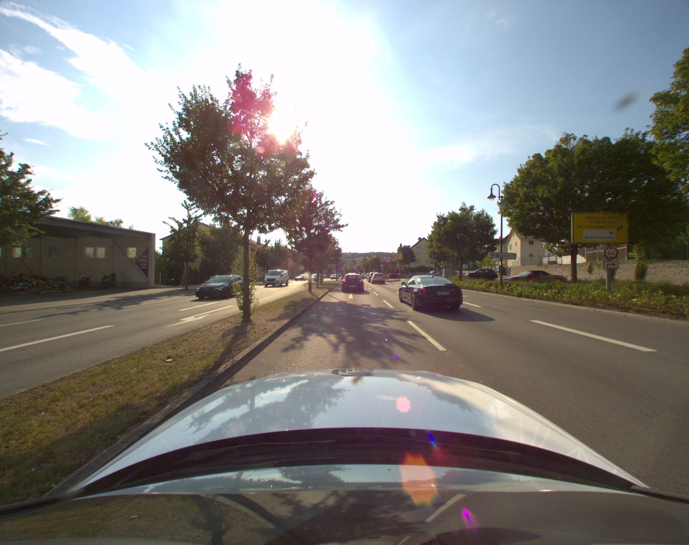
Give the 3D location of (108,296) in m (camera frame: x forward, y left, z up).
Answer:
(17.80, 16.66, -1.74)

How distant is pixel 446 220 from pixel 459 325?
20661 millimetres

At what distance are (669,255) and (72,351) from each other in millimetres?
34248

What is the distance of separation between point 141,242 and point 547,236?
1274 inches

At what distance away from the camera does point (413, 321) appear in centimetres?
798

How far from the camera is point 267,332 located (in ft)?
19.9

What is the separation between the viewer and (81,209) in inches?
1209

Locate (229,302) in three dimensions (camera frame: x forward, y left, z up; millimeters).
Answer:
(14111, 6547, -1688)

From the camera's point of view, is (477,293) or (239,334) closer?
(239,334)

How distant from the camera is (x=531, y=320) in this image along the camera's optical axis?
7.76 metres

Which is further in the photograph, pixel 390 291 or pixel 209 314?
pixel 390 291

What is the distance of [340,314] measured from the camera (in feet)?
30.9

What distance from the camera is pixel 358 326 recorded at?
7.39m

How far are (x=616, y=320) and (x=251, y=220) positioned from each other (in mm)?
11008

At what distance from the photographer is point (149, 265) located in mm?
24278

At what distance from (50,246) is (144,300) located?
65.9 feet

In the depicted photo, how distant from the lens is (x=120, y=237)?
24.9 m

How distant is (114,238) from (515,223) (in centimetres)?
3355

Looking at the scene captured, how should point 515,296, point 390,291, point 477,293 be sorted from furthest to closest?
1. point 390,291
2. point 477,293
3. point 515,296

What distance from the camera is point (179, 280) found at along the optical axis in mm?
35838

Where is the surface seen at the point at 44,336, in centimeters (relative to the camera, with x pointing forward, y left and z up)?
(659, 779, -166)

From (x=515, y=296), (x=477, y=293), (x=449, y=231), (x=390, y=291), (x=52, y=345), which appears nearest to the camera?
(x=52, y=345)

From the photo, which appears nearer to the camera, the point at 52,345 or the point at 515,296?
the point at 52,345
